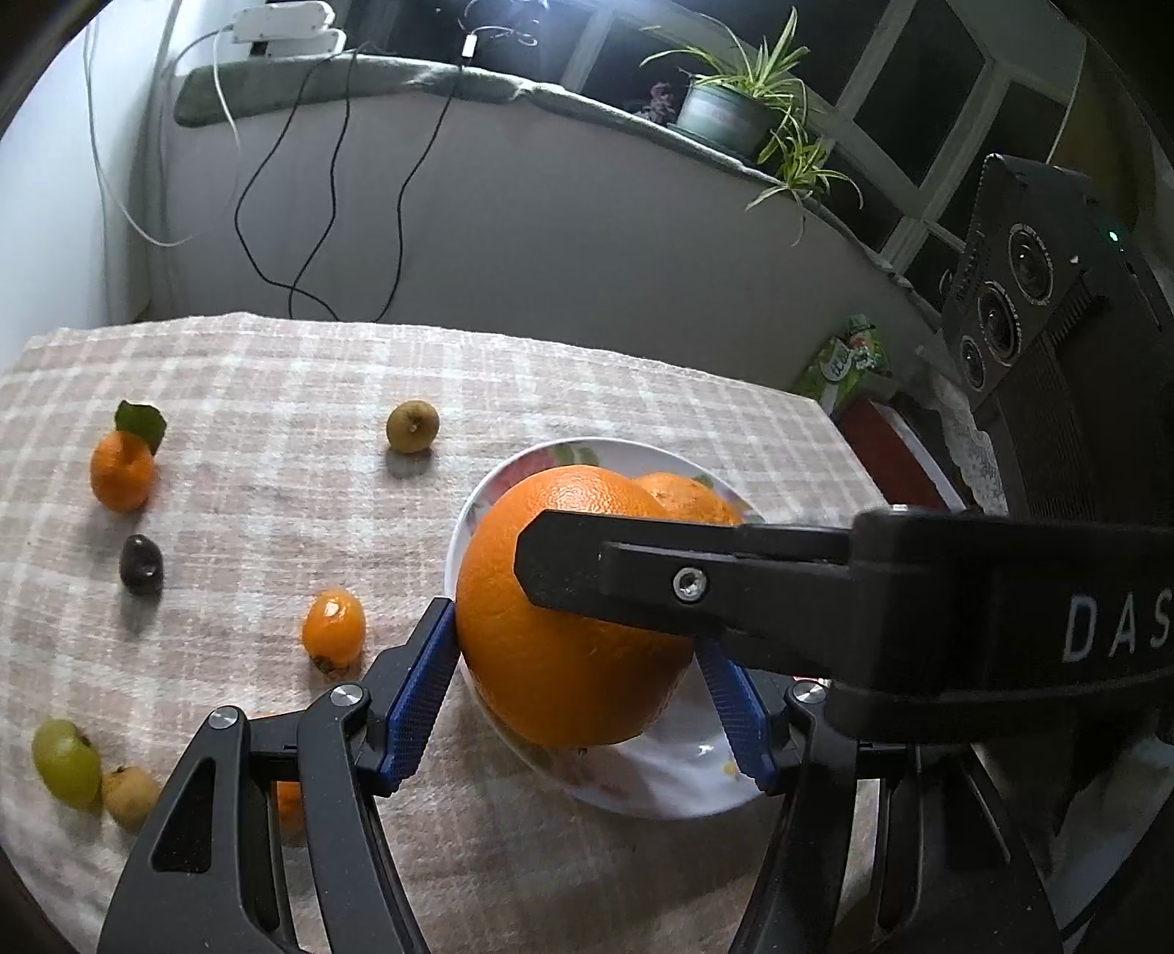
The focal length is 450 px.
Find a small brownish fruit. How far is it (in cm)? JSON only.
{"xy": [413, 425], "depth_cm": 20.8}
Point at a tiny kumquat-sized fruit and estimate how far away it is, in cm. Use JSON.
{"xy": [332, 630], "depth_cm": 13.4}
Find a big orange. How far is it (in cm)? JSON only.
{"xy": [569, 680], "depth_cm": 9.4}
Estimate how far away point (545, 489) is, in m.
0.119
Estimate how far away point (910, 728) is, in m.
0.028
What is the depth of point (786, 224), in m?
0.571
